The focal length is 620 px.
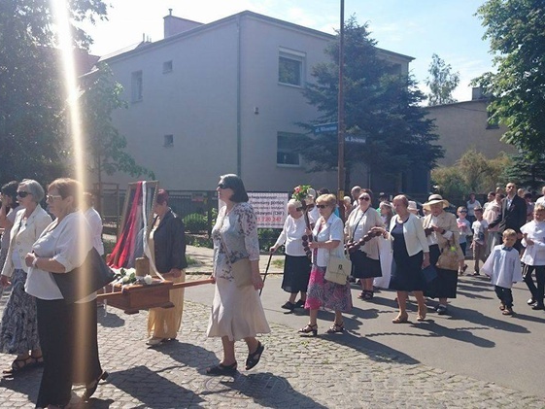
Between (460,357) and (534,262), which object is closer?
(460,357)

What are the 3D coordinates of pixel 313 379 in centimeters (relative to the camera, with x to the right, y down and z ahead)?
(39, 169, 600)

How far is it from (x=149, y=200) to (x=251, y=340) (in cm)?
200

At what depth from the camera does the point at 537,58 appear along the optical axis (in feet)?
71.2

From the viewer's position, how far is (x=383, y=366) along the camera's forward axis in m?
6.51

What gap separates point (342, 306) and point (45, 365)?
3952 millimetres

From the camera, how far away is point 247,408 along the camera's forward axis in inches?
204

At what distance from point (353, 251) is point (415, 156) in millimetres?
16894

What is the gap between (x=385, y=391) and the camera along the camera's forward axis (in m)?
5.66

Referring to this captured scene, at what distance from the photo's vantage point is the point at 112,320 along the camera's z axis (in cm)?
858

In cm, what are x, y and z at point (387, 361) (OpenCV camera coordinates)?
(124, 170, 671)

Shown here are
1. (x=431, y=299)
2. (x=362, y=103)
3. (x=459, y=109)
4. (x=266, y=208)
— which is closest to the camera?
(x=431, y=299)

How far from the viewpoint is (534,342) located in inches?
301

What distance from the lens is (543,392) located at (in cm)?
568

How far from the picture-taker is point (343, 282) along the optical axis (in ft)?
25.3

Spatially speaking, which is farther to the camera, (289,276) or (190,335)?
(289,276)

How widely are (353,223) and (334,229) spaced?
2159 mm

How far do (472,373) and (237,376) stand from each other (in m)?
2.38

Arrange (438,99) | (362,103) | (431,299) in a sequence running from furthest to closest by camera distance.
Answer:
(438,99)
(362,103)
(431,299)

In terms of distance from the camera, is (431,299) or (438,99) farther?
(438,99)

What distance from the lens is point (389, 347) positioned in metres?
7.35

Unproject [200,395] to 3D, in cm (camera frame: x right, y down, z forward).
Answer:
(-63, 169, 549)

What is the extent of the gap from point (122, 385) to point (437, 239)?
546 centimetres
